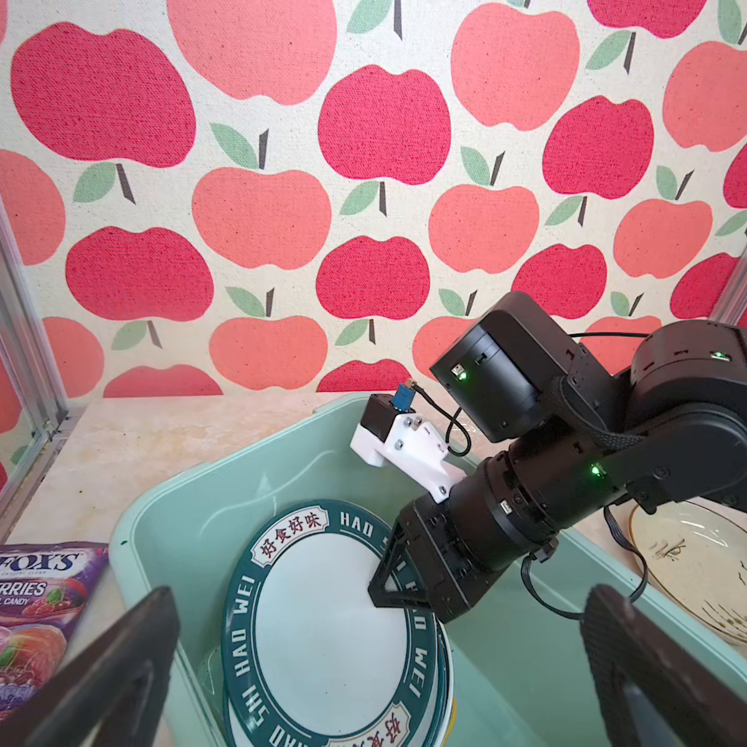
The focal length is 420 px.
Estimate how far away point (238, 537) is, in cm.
35.9
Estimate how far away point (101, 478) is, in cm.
53.9
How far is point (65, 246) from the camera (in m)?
0.554
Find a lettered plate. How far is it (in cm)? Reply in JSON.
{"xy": [331, 646], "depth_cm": 33.2}
